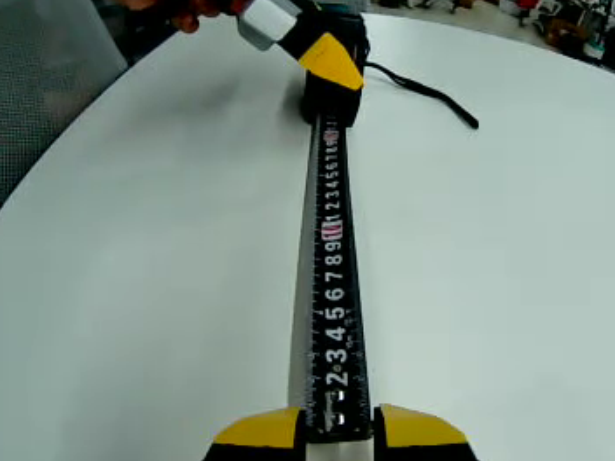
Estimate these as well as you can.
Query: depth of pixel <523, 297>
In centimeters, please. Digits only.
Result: 18.3
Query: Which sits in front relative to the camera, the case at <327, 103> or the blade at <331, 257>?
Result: blade
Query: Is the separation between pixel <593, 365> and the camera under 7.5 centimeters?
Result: No.
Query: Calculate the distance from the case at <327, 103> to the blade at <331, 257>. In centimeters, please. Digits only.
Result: 15.3
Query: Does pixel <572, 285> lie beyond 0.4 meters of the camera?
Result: No.
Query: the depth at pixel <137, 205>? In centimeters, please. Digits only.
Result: 22.9
